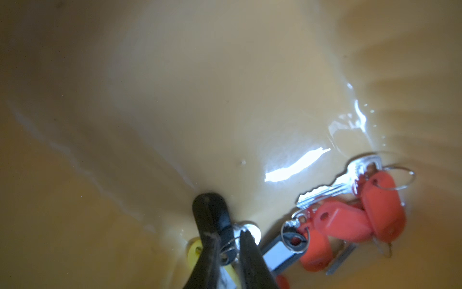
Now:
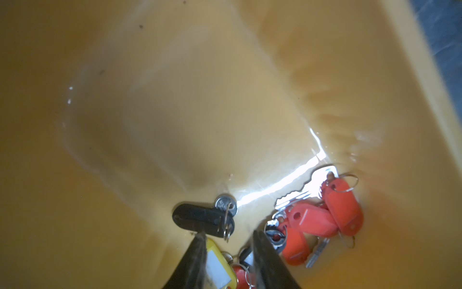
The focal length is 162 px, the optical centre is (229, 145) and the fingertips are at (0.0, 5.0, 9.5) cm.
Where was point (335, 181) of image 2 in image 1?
[377, 175]
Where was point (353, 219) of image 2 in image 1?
[393, 222]
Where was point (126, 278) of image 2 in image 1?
out of view
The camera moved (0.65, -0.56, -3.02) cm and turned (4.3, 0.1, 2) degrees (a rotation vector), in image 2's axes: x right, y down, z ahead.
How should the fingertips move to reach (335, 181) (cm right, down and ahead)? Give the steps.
Match in image 1: (377, 175)
Lens distortion: small
Corrected for the turn = (377, 175) rotated by (-4.3, -0.1, -2) degrees = (380, 182)
Parallax in x = 380 - 335 = 45 px
Pixels from centre = 380 - 229 = 151 px
Depth = (focal length * move right - pixels from centre * move ahead) / parallax = (162 * 0.65 - 151 * (-3.02)) / 45 = (105.3 - (-456.02)) / 45 = 561.32 / 45 = 12.5 cm
Right of the camera: about 8.2 cm
Down from the camera: about 2.6 cm
Offset = (right, down, depth) - fingertips = (8.2, 2.6, 12.5) - (0.0, 5.0, 9.5) = (8.2, -2.4, 3.0) cm
Between the fingers? no
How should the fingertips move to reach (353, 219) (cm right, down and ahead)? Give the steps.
Match in image 1: (393, 222)
Lens distortion: small
Corrected for the turn = (393, 222) rotated by (-4.3, -0.1, -2) degrees = (402, 231)
Parallax in x = 402 - 353 = 49 px
Pixels from centre = 402 - 229 = 173 px
Depth = (focal length * move right - pixels from centre * move ahead) / parallax = (162 * 0.65 - 173 * (-3.02)) / 49 = (105.3 - (-522.46)) / 49 = 627.76 / 49 = 12.8 cm
Right of the camera: about 9.9 cm
Down from the camera: about 5.5 cm
Offset = (right, down, depth) - fingertips = (9.9, 5.5, 12.8) - (0.0, 5.0, 9.5) = (9.9, 0.5, 3.3) cm
Between the fingers? no
